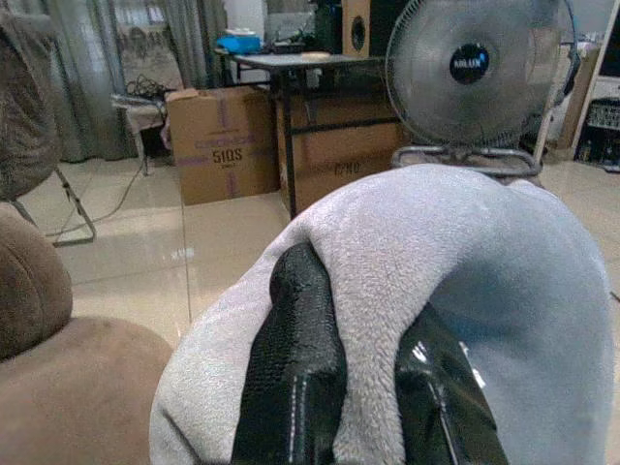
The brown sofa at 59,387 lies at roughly 54.8 cm from the camera.
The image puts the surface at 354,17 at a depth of 137.7 cm.
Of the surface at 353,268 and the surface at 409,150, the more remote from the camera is the surface at 409,150.
